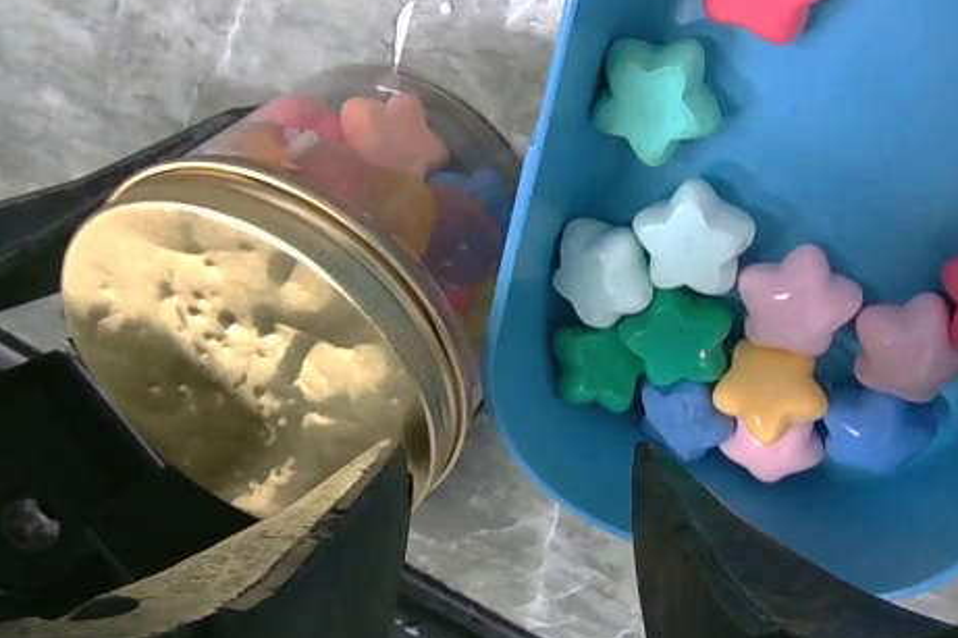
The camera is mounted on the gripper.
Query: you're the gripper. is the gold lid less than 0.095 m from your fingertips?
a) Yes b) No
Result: a)
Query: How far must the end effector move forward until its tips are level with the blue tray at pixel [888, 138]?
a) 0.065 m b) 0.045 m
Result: b)
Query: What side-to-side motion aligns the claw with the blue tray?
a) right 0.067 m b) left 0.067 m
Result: a)
